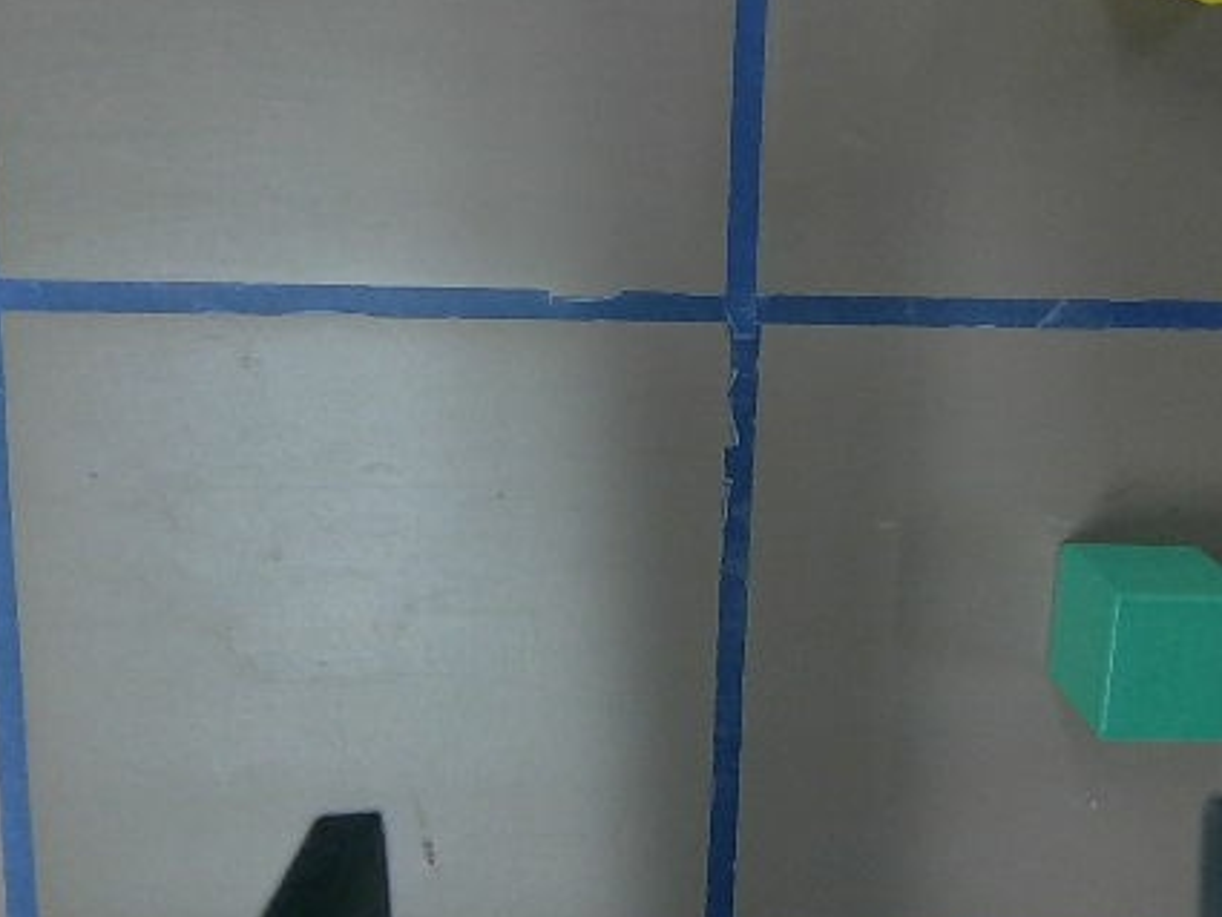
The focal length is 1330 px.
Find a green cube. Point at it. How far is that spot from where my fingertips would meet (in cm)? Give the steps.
Where the fingertips would meet: pixel (783, 832), depth ≈ 16.0 cm
Green cube: pixel (1154, 636), depth ≈ 41.7 cm
Forward = object depth - fingertip depth = 41.7 - 16.0 = 25.7 cm
Right of the fingertips ≈ 13.5 cm
Down from the fingertips ≈ 3.2 cm
Distance = √(forward² + right² + down²) = √(25.7² + 13.5² + 3.2²) = 29.2 cm
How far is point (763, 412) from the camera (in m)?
0.444
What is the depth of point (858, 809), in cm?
47.6
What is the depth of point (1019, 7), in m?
0.423
